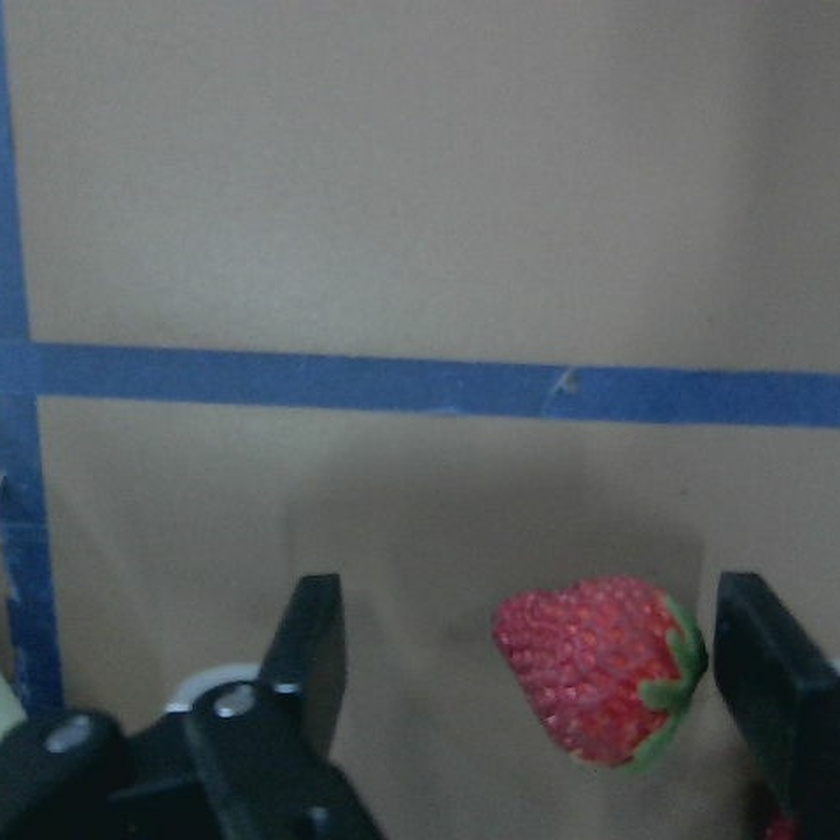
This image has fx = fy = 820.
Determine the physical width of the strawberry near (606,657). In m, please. 0.030 meters
